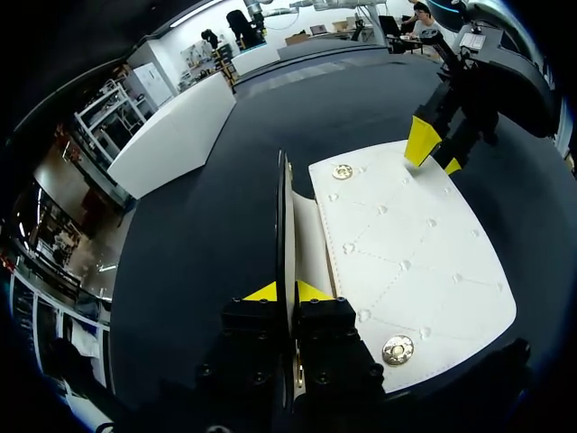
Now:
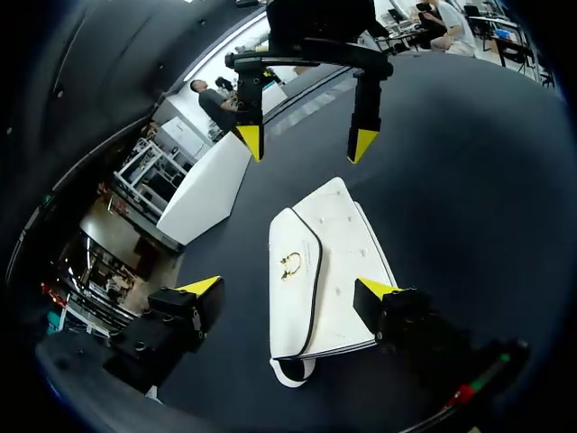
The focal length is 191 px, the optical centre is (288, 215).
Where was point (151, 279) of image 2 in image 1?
[95, 237]
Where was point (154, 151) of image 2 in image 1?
[120, 94]
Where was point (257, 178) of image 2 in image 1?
[245, 125]
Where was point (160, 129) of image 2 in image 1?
[131, 72]
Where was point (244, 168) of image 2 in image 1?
[226, 114]
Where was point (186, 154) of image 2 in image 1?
[150, 103]
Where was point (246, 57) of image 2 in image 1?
moved
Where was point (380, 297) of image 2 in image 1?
on the gripper
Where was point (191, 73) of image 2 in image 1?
[181, 20]
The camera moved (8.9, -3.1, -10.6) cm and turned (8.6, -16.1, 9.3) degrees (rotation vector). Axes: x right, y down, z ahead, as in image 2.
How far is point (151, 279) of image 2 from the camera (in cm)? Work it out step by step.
Match in image 1: (95, 237)
Lens distortion: too large to triangulate
Estimated depth ≈ 289.5 cm
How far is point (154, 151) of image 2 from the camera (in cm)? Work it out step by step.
Match in image 1: (120, 94)
Lens distortion: too large to triangulate
Estimated depth ≈ 314.4 cm
